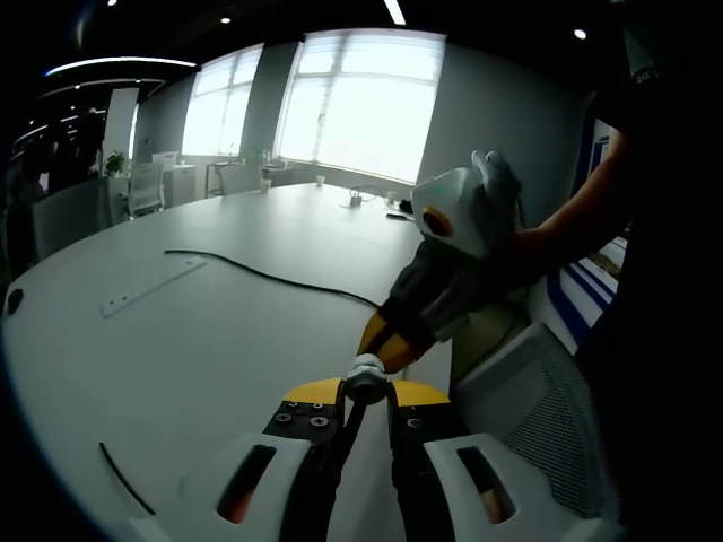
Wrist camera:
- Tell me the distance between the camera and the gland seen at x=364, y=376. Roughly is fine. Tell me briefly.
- Approximately 11 cm.
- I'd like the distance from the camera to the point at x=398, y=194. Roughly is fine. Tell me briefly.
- 223 cm, roughly.
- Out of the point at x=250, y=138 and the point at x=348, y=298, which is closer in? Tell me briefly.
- The point at x=348, y=298 is the nearer one.
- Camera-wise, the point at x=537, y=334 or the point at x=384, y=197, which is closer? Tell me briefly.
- The point at x=537, y=334.
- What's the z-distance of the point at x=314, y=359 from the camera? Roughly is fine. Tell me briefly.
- 33 cm or so.
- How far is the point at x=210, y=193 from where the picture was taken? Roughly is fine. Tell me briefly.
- That's 281 cm.
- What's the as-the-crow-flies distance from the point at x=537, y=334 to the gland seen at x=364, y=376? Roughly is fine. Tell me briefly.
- I'd say 26 cm.
